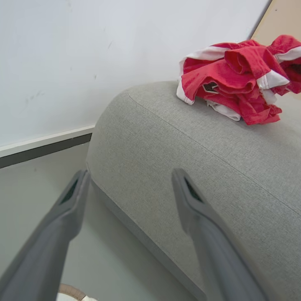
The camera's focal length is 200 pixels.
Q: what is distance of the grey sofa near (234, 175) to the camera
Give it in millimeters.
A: Close to 325mm.
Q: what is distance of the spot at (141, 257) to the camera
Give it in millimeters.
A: Close to 489mm.
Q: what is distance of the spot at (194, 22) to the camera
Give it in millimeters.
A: Close to 867mm.
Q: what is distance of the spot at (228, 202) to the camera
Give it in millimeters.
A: Close to 319mm.
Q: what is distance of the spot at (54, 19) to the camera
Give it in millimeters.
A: Close to 431mm.
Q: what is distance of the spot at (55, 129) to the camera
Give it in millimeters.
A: Close to 614mm.
